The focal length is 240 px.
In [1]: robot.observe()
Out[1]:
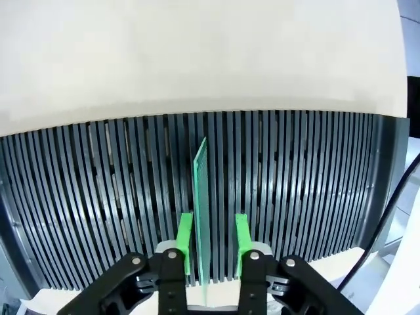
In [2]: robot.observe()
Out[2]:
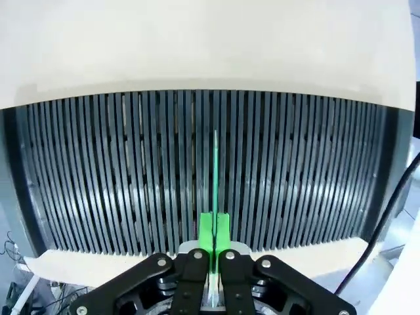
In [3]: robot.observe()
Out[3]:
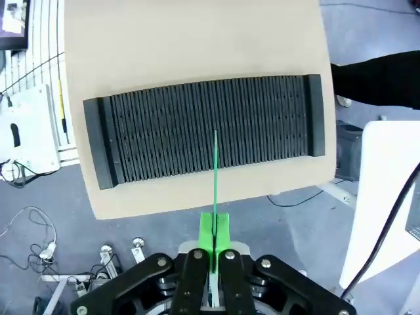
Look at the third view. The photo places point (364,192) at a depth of 593mm.
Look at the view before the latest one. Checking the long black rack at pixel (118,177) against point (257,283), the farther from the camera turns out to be the long black rack at pixel (118,177).
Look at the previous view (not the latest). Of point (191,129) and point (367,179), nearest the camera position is point (191,129).
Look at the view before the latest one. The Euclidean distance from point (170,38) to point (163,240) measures 209mm.
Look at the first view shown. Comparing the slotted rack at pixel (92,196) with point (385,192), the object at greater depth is point (385,192).
